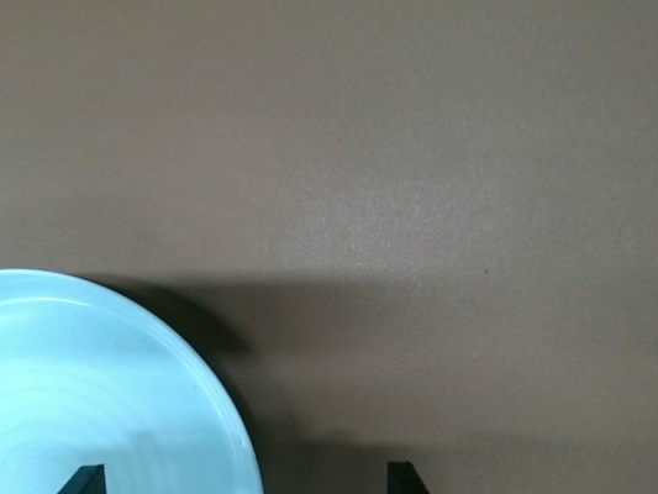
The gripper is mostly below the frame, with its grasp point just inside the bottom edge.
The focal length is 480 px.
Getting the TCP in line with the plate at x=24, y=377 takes 3.6 inches to the left and 0.9 inches up.
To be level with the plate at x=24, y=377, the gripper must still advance 1.3 inches.
